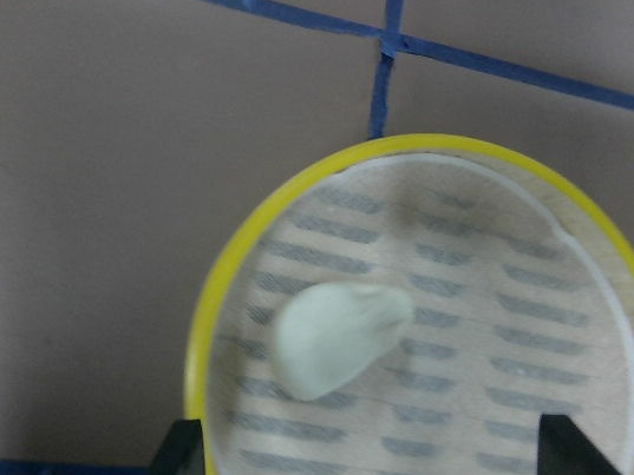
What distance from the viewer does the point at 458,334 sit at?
0.275 meters

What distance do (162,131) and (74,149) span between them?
0.041 meters

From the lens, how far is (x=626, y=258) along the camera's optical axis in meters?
0.260

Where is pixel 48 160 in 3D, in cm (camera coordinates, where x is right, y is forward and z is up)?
(-12.7, 26.0, 3.6)

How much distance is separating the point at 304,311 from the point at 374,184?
0.069 meters

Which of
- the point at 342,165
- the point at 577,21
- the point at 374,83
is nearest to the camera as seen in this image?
the point at 342,165

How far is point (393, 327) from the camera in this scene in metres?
0.260

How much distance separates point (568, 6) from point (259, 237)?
0.241 metres

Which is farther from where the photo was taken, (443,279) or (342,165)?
(443,279)

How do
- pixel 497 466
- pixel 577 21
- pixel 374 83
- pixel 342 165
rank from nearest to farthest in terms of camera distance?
1. pixel 342 165
2. pixel 497 466
3. pixel 374 83
4. pixel 577 21

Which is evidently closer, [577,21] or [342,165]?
[342,165]

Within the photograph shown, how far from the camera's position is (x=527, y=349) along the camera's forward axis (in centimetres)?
28.0

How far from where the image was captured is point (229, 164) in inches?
10.93

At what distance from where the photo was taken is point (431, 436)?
0.268 m

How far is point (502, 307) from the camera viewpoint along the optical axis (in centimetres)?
28.0

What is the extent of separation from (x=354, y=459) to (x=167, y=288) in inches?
4.77

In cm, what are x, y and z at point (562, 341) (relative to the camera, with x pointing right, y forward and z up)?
(12.6, 28.0, -5.4)

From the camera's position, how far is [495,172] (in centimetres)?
26.6

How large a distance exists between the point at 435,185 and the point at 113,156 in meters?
0.157

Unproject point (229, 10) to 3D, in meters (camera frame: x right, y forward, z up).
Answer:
(-0.045, 0.283, 0.118)

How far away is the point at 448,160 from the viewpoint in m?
0.263

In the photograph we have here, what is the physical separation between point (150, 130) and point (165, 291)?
0.080 m

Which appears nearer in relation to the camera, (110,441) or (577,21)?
(110,441)
